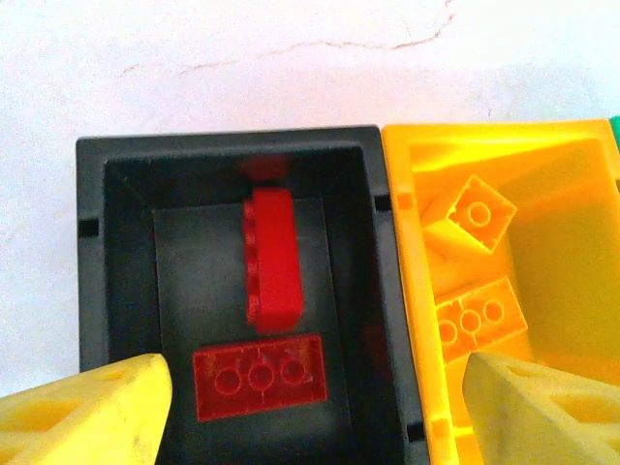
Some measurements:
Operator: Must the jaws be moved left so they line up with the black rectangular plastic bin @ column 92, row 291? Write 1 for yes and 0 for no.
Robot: 1
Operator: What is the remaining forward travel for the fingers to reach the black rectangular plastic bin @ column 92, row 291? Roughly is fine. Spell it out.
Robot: Four centimetres
